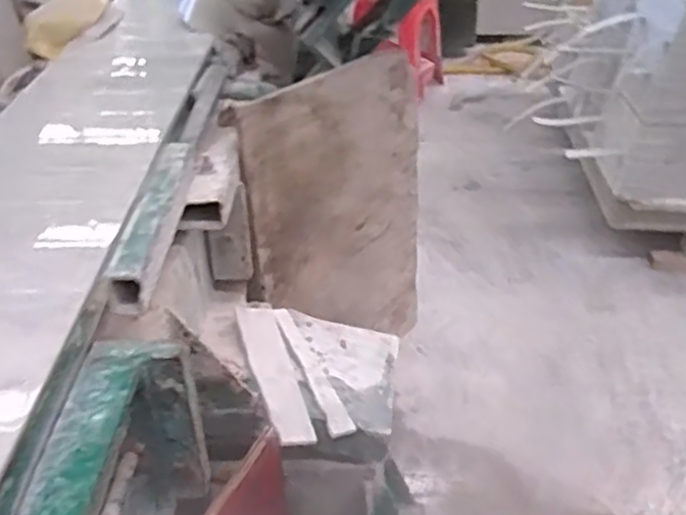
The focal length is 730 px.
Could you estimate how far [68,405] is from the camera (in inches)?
28.32

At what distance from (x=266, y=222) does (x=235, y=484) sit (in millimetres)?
508

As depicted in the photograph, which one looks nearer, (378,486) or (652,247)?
(378,486)

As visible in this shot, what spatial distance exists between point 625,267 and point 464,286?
1.535 ft

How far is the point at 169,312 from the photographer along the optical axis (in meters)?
1.068

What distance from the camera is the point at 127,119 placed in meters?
1.576

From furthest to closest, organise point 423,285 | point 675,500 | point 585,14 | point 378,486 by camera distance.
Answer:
point 585,14, point 423,285, point 675,500, point 378,486

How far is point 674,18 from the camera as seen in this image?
5.826 feet

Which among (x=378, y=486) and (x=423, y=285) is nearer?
(x=378, y=486)

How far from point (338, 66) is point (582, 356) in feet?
3.114

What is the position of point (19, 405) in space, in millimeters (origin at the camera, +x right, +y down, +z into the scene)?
(-304, 139, 690)

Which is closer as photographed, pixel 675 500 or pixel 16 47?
pixel 675 500

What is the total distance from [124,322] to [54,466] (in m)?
0.363

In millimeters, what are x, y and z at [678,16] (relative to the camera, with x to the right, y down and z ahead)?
(803, -575, 1754)

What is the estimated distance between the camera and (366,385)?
127.6 centimetres

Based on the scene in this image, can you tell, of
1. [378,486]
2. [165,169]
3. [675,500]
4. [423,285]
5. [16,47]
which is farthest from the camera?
[423,285]

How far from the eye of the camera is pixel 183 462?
0.856 metres

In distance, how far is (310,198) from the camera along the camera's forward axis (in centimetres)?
143.8

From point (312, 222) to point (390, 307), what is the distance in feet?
1.412

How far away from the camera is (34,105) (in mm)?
1399

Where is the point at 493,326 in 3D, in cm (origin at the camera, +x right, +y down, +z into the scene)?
(39.3, 18.0, 191.5)

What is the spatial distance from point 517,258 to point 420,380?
646mm

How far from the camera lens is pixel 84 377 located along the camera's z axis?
2.461 feet
